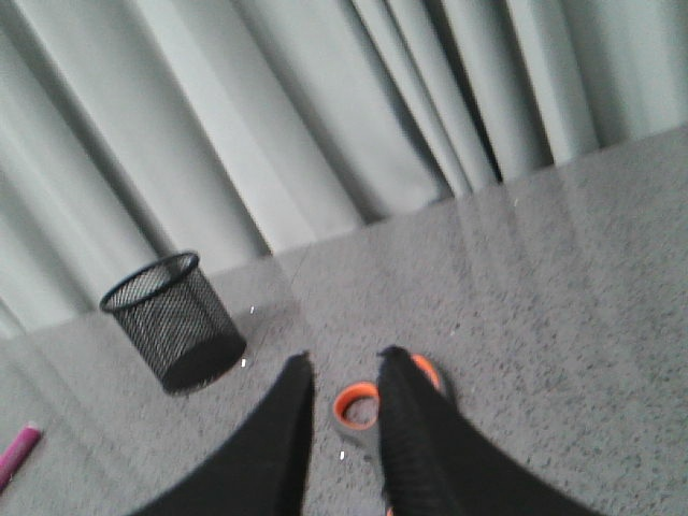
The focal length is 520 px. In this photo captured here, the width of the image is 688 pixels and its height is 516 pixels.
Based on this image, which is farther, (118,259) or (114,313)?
(118,259)

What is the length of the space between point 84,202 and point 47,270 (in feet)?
0.49

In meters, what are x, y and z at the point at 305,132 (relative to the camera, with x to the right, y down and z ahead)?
(-0.050, -0.136, 0.628)

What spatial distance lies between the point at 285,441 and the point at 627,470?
0.21 m

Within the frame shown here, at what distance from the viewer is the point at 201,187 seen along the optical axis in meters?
0.67

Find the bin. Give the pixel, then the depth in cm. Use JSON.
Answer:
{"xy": [172, 321], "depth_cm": 44.2}

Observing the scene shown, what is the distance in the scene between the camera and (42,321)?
0.79 metres

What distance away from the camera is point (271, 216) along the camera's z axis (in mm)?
664

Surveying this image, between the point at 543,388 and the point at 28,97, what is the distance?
2.144 ft

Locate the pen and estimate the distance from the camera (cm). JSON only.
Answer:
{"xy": [16, 450], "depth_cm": 46.1}

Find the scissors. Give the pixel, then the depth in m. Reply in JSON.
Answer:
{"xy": [356, 435], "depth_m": 0.308}

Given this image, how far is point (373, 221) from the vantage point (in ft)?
2.25

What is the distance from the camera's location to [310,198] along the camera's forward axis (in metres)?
0.64

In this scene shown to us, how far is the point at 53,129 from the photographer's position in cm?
65.4

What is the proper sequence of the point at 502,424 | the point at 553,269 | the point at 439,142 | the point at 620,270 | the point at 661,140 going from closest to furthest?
1. the point at 502,424
2. the point at 620,270
3. the point at 553,269
4. the point at 661,140
5. the point at 439,142

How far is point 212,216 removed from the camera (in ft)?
2.22

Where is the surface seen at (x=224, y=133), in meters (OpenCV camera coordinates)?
(-0.147, -0.134, 0.626)

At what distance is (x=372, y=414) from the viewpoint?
33.1 cm

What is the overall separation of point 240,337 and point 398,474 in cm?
41.5

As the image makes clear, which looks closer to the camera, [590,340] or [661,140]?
[590,340]
